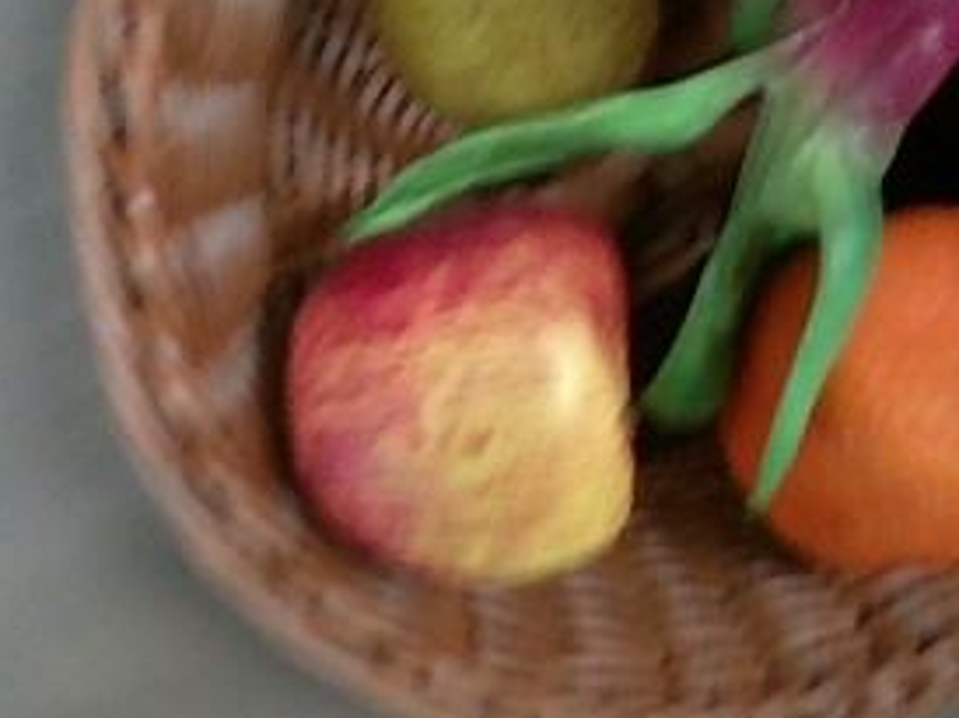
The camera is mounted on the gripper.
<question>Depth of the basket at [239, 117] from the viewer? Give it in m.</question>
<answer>0.270</answer>
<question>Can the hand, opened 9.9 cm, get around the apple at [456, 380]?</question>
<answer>yes</answer>
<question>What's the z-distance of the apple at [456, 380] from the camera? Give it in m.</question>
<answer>0.232</answer>
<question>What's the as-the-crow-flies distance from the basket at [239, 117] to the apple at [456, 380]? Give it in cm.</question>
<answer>7.7</answer>
